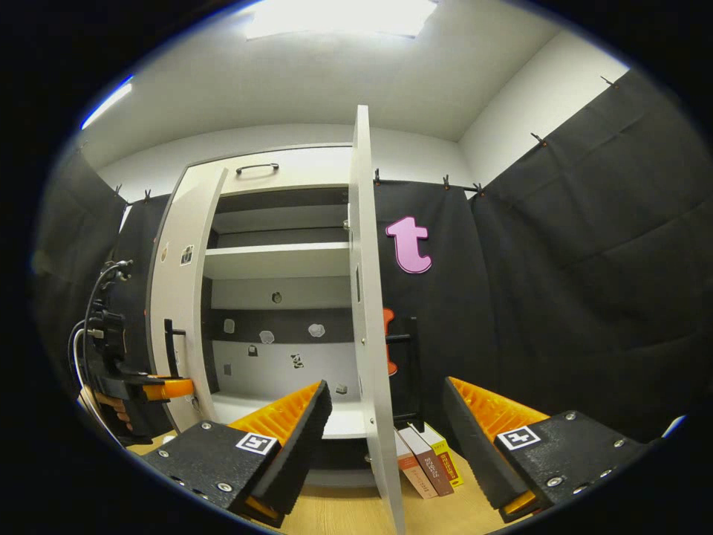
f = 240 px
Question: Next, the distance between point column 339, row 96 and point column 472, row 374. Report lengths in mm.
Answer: 2233

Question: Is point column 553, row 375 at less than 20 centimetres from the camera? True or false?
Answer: false

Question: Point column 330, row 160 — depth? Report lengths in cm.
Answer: 55.1

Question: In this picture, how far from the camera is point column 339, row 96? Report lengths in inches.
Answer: 56.1

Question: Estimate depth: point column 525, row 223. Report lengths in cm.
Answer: 72.2

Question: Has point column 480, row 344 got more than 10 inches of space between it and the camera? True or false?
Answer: true

